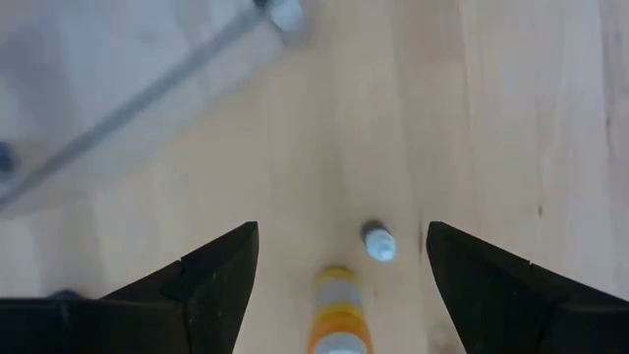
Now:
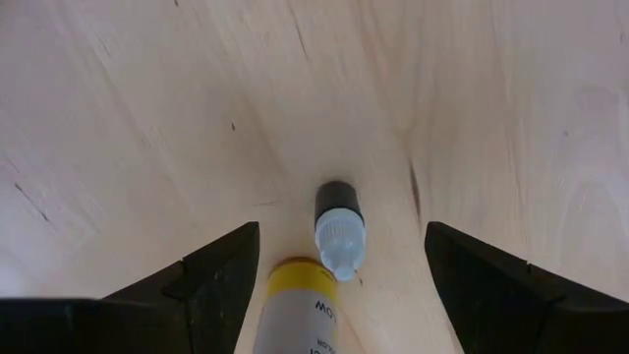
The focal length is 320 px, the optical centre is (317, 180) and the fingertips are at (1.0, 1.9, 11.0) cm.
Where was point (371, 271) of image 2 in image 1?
[384, 286]
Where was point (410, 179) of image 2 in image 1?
[418, 227]
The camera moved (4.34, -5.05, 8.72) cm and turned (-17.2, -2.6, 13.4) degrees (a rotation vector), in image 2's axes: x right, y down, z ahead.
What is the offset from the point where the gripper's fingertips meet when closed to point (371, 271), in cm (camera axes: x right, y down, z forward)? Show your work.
Same point in image 1: (384, 286)
Lens distortion: small
Without the rotation = (384, 286) rotated by (17.2, 2.6, -13.4) degrees = (407, 169)
Disparity in y = 169 - 271 = -102 px
Pixels from centre = 169 - 180 = -11 px
Depth = (focal length × move down - pixels from centre × move ahead) / disparity = (320 × (-5.05) - (-11) × 8.72) / (-102) = (-1616 - (-95.92)) / (-102) = -1520.08 / (-102) = 14.9 cm
Right of the camera = (x - centre x) × depth / focal length = (371 - 317) × 14.9 / 320 = 2.5 cm
Down from the camera = (y - centre y) × depth / focal length = (271 - 180) × 14.9 / 320 = 4.2 cm
Offset = (right, down, depth) - fingertips = (2.5, 4.2, 14.9) - (1.0, 1.9, 11.0) = (1.5, 2.3, 3.9) cm
Would the fingertips close on that exact spot? no
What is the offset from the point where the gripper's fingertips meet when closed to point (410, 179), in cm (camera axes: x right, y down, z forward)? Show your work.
Same point in image 1: (418, 227)
Lens distortion: small
Without the rotation = (418, 227) rotated by (17.2, 2.6, -13.4) degrees = (433, 104)
Disparity in y = 104 - 179 = -75 px
Pixels from centre = 104 - 180 = -76 px
Depth = (focal length × move down - pixels from centre × move ahead) / disparity = (320 × (-5.05) - (-76) × 8.72) / (-75) = (-1616 - (-662.72)) / (-75) = -953.28 / (-75) = 12.7 cm
Right of the camera = (x - centre x) × depth / focal length = (410 - 317) × 12.7 / 320 = 3.7 cm
Down from the camera = (y - centre y) × depth / focal length = (179 - 180) × 12.7 / 320 = 0.0 cm
Offset = (right, down, depth) - fingertips = (3.7, 0.0, 12.7) - (1.0, 1.9, 11.0) = (2.7, -1.9, 1.7) cm
Would the fingertips close on that exact spot? no
